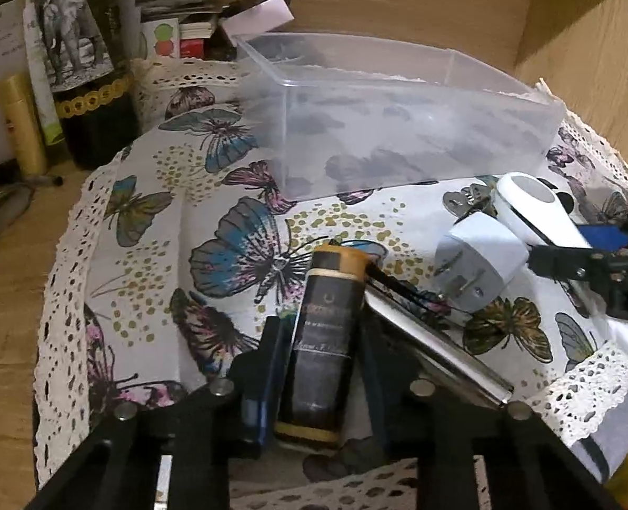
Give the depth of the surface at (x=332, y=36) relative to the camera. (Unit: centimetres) 24.7
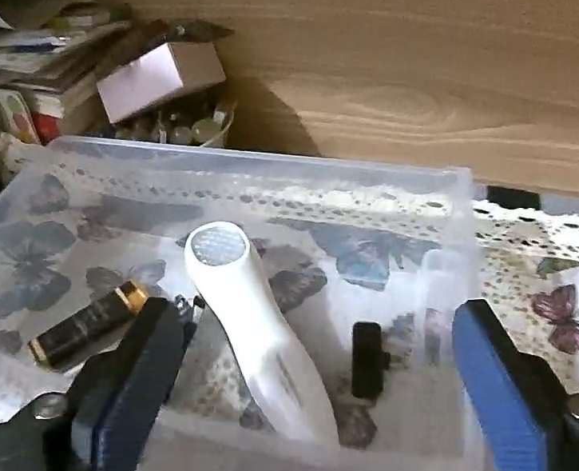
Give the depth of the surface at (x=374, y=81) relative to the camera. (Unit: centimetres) 35.2
